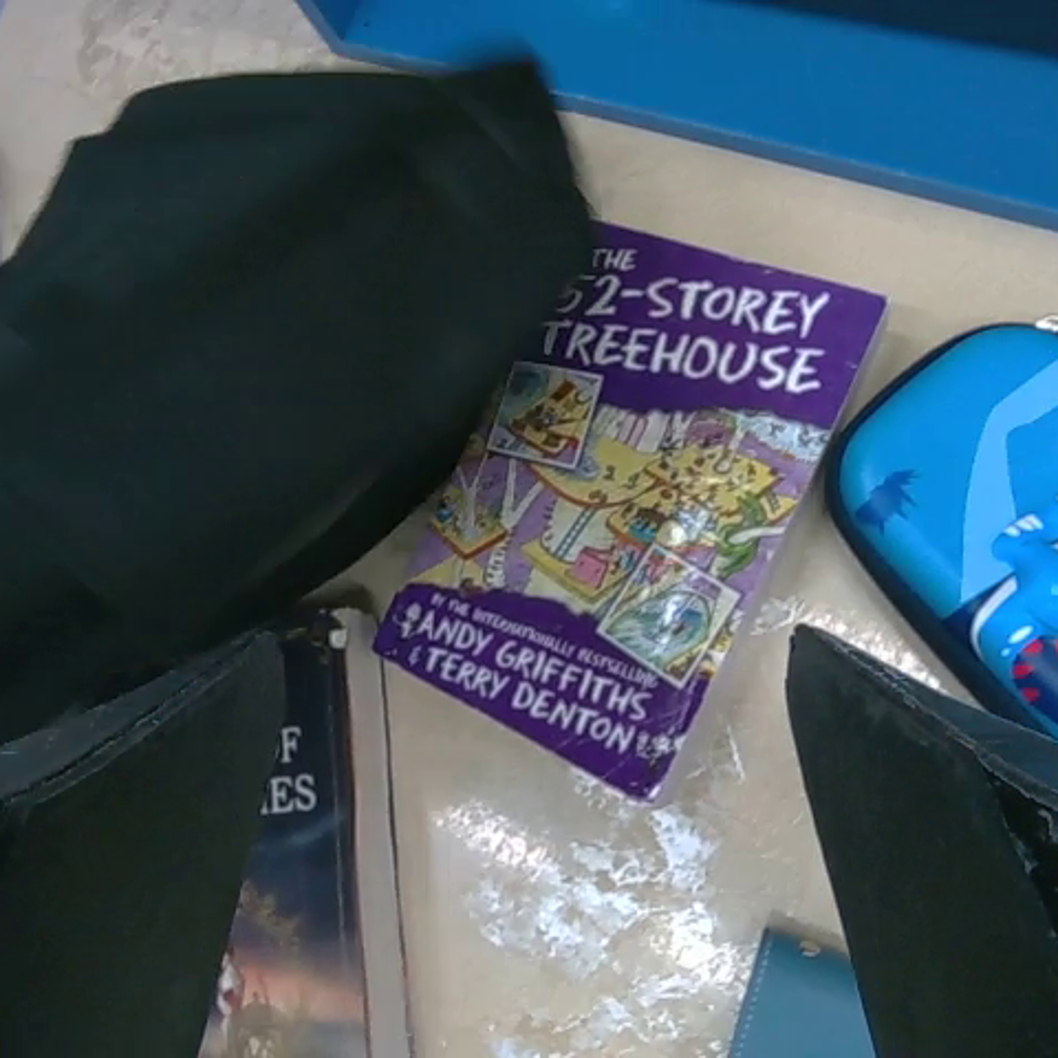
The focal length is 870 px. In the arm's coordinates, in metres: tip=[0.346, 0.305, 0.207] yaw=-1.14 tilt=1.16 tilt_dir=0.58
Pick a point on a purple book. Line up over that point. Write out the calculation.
Purple book: at (666, 530)
Spot straight below the gripper: (690, 709)
Gap right in the picture ≈ -0.007 m
Gap up in the picture ≈ 0.065 m
Picture right, in the arm's axes = (cos(yaw), sin(yaw)) = (cos(-1.14), sin(-1.14)) = (0.418, -0.909)
Picture up, in the arm's axes = (-sin(yaw), cos(yaw)) = (0.909, 0.418)
Move = gap right × picture right + gap up × picture up = -0.007 × (0.418, -0.909) + 0.065 × (0.909, 0.418) = (0.056, 0.034) m
New position = tip + move = (0.346, 0.305) + (0.056, 0.034) = (0.402, 0.339) m
Length of the move = √(0.056² + 0.034²) = 0.066 m
Lined up before the move (within 0.02 m)? 0.066 ≥ 0.02, so no
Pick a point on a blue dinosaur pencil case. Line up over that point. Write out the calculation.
Blue dinosaur pencil case: at (1054, 574)
Spot straight below the gripper: (690, 709)
Gap right in the picture ≈ 0.112 m
Gap up in the picture ≈ 0.035 m
Picture right, in the arm's axes = (cos(yaw), sin(yaw)) = (cos(-1.14), sin(-1.14)) = (0.418, -0.909)
Picture up, in the arm's axes = (-sin(yaw), cos(yaw)) = (0.909, 0.418)
Move = gap right × picture right + gap up × picture up = 0.112 × (0.418, -0.909) + 0.035 × (0.909, 0.418) = (0.079, -0.087) m
New position = tip + move = (0.346, 0.305) + (0.079, -0.087) = (0.425, 0.218) m
Length of the move = √(0.079² + (-0.087)²) = 0.118 m
Lined up before the move (within 0.02 m)? 0.118 ≥ 0.02, so no
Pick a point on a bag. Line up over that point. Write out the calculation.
Bag: at (192, 375)
Spot straight below the gripper: (690, 709)
Gap right in the picture ≈ -0.132 m
Gap up in the picture ≈ 0.097 m
Picture right, in the arm's axes = (cos(yaw), sin(yaw)) = (cos(-1.14), sin(-1.14)) = (0.418, -0.909)
Picture up, in the arm's axes = (-sin(yaw), cos(yaw)) = (0.909, 0.418)
Move = gap right × picture right + gap up × picture up = -0.132 × (0.418, -0.909) + 0.097 × (0.909, 0.418) = (0.033, 0.161) m
New position = tip + move = (0.346, 0.305) + (0.033, 0.161) = (0.379, 0.466) m
Length of the move = √(0.033² + 0.161²) = 0.164 m
Lined up before the move (within 0.02 m)? 0.164 ≥ 0.02, so no
